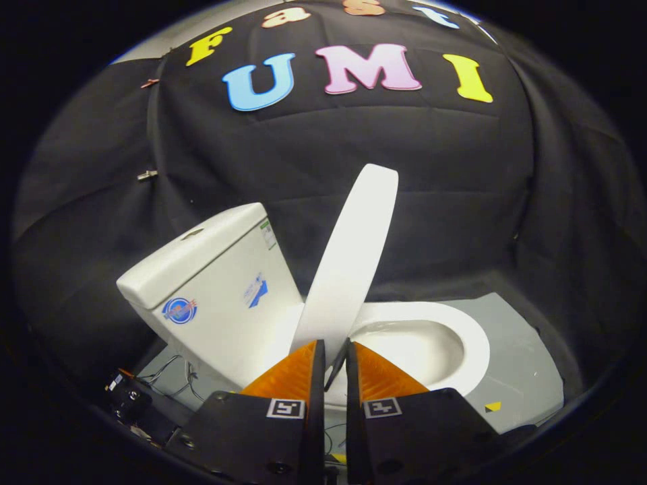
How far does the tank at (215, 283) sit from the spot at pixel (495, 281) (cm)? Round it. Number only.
119
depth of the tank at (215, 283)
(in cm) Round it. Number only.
31
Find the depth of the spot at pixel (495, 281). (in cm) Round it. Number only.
86
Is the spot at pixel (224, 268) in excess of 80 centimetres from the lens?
No
